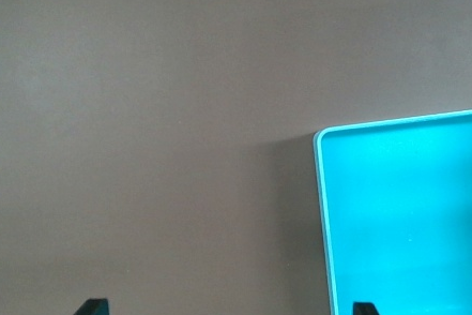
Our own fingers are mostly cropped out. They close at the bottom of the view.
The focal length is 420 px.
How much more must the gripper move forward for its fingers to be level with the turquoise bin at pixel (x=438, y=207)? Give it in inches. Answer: 14.4
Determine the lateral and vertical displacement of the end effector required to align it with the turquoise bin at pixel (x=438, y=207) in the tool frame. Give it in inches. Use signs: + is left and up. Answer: [-9.5, -1.7]
